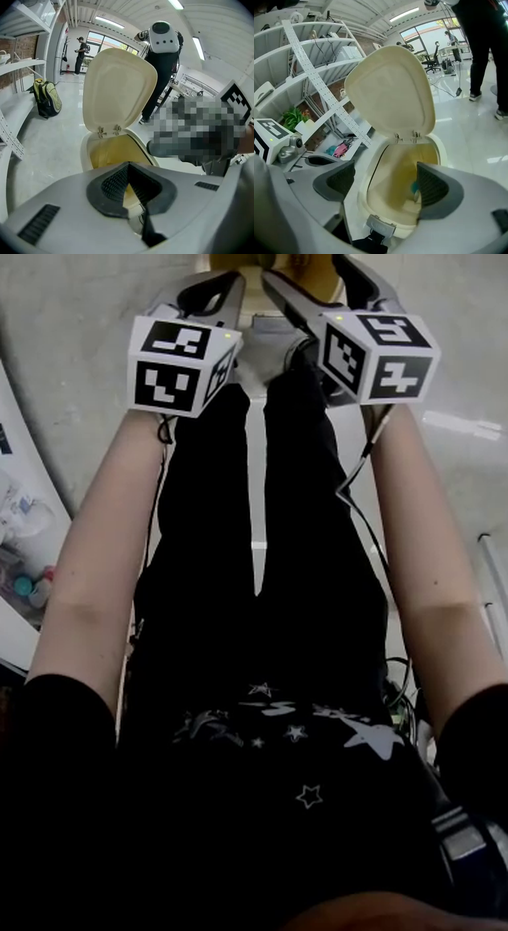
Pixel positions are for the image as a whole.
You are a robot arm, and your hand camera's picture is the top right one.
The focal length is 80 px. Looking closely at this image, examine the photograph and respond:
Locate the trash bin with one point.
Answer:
(368, 198)

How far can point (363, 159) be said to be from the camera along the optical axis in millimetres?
832

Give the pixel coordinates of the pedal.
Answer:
(381,226)

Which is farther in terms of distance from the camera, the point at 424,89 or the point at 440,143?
the point at 440,143

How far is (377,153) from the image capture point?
0.261 meters

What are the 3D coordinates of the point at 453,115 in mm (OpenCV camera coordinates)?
(742, -118, 603)

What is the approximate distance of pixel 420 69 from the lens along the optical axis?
96 millimetres

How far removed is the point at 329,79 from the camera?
975 mm

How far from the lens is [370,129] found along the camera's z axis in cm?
123.2

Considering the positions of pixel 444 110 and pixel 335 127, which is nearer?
pixel 444 110

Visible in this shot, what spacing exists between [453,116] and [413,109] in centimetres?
77.9

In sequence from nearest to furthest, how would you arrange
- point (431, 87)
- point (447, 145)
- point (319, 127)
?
point (447, 145), point (319, 127), point (431, 87)

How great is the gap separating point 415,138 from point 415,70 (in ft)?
0.596

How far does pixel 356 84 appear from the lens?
0.158 m

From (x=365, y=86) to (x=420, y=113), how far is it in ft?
0.470

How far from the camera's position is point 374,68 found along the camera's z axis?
0.123 metres

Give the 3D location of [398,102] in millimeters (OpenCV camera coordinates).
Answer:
(40, -56, 170)

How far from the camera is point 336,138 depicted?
3.920 ft

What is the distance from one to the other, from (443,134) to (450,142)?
0.094m
